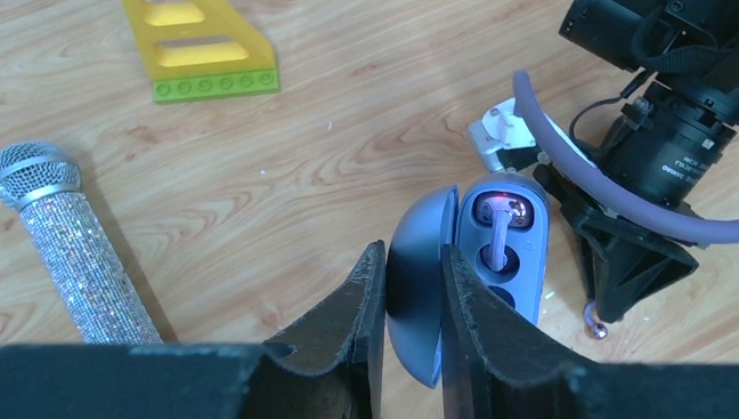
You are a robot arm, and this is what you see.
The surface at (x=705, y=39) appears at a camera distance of 23 centimetres.
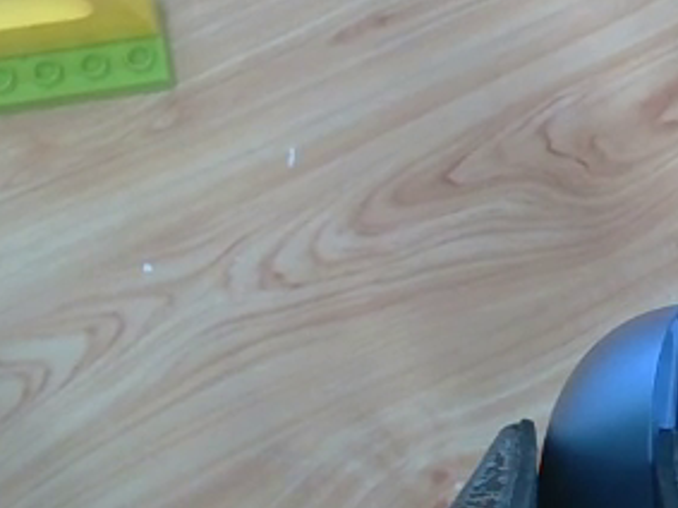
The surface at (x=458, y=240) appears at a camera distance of 39 centimetres.
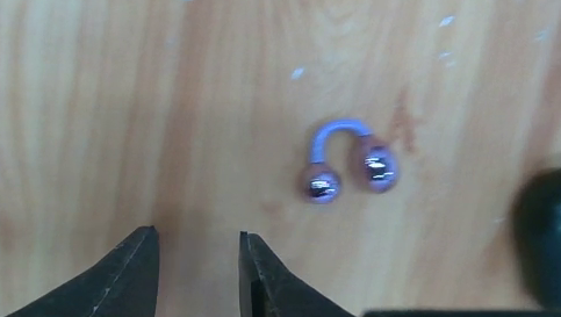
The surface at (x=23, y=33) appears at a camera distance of 12 centimetres.
